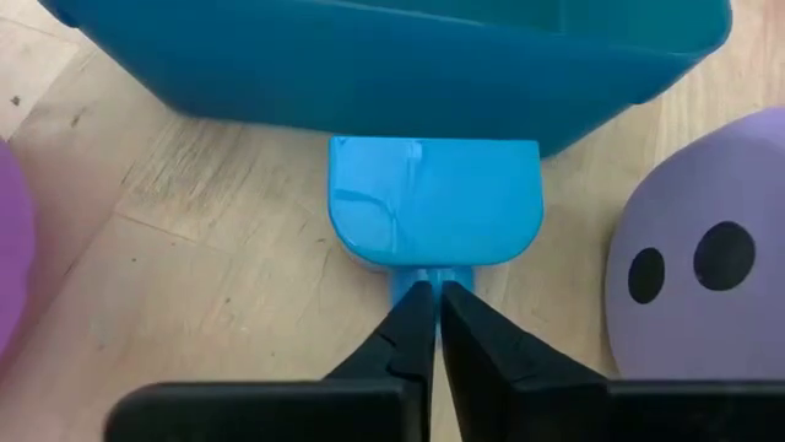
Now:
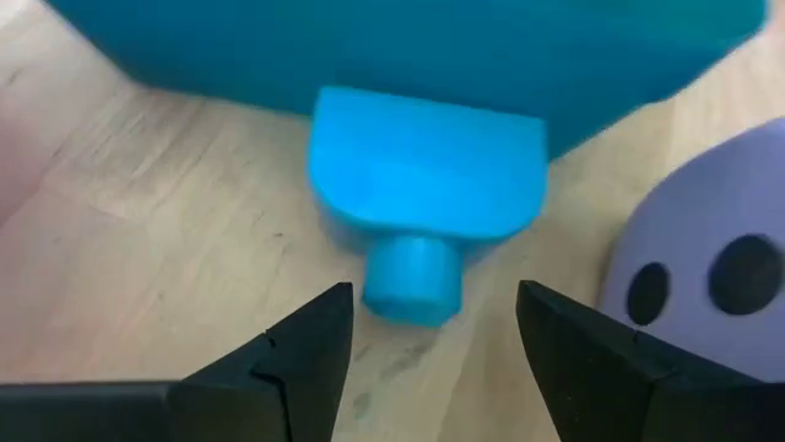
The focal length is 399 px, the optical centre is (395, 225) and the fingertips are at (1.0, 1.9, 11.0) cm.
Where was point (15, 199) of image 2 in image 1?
[94, 226]
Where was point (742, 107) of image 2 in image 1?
[722, 89]
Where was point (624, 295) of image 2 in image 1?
[627, 277]
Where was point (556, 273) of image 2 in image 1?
[565, 256]
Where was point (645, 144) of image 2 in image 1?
[639, 130]
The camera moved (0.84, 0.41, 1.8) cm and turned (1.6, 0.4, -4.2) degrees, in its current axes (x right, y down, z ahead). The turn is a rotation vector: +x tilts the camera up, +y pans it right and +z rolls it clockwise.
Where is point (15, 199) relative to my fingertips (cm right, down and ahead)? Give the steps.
Same point in image 1: (94, 226)
Lens distortion: small
With the camera's turn undone = (94, 226) rotated by (-1.6, -0.4, 4.2) degrees = (90, 215)
Disparity in x = 90 - 15 = 75 px
Pixels from centre = 90 - 395 = -305 px
Depth = (focal length * move right - pixels from centre * move ahead) / disparity = (399 * 0.84 - (-305) * 1.8) / 75 = (335.16 - (-549)) / 75 = 884.16 / 75 = 11.8 cm
Right of the camera ≈ -11.4 cm
Down from the camera ≈ -0.8 cm
From the fingertips = (right, down, depth) - fingertips = (-11.4, -0.8, 11.8) - (1.0, 1.9, 11.0) = (-12.4, -2.7, 0.8) cm
Between the fingers? no
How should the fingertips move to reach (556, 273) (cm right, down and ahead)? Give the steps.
Same point in image 1: (565, 256)
Lens distortion: small
With the camera's turn undone = (565, 256) rotated by (-1.6, -0.4, 4.2) degrees = (559, 279)
Disparity in y = 279 - 273 = 6 px, too small to triangulate
Depth ≈ 12.7 cm
Right of the camera = (x - centre x) * depth / focal length = (556 - 395) * 12.7 / 399 = 5.1 cm
Down from the camera = (y - centre y) * depth / focal length = (273 - 225) * 12.7 / 399 = 1.5 cm
From the fingertips = (right, down, depth) - fingertips = (5.1, 1.5, 12.7) - (1.0, 1.9, 11.0) = (4.1, -0.4, 1.7) cm
Between the fingers? no
